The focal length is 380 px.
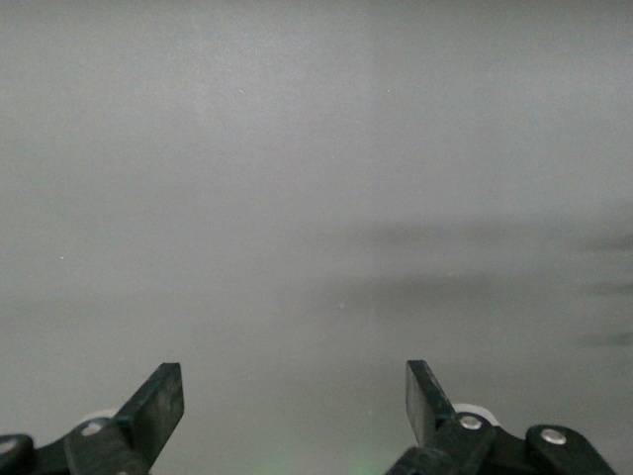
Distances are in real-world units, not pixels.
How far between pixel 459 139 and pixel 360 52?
6.35 inches

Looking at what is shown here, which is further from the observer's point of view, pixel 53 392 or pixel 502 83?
pixel 53 392

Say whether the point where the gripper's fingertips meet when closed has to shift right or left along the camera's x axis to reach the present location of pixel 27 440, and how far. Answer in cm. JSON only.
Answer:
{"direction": "left", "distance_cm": 6.6}

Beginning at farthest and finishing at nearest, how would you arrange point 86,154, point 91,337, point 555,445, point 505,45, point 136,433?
point 91,337 → point 86,154 → point 505,45 → point 136,433 → point 555,445

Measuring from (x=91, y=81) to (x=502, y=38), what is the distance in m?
0.503

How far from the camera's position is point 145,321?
553mm

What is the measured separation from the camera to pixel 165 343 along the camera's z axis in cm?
56.2

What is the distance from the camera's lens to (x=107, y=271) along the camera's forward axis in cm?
53.5

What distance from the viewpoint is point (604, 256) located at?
515 mm

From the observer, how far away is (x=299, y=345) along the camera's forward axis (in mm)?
558

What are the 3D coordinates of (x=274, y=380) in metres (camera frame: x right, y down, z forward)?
(-0.068, 0.208, 0.573)

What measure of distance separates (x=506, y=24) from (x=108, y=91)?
489 mm

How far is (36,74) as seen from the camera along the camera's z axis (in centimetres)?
47.1

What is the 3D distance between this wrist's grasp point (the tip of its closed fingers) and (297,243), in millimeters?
360

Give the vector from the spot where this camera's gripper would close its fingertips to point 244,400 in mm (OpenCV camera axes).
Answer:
(-104, 180, 419)

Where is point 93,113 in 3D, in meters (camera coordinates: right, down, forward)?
(-0.286, -0.163, 0.481)

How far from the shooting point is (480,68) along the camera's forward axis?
0.459 m

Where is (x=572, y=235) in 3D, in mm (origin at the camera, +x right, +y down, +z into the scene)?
(338, -9, 508)

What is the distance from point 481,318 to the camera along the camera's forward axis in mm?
541

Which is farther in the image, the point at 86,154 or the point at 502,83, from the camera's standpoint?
the point at 86,154

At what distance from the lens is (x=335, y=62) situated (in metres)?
0.461

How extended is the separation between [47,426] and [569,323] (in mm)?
807

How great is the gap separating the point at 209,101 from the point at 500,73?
35.8 centimetres

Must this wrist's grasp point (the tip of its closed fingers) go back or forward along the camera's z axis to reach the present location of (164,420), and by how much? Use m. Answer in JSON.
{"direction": "back", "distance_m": 0.030}

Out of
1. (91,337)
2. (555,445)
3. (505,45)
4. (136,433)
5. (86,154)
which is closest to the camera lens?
(555,445)

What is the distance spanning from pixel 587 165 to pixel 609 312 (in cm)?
21.3

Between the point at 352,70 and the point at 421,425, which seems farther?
the point at 352,70
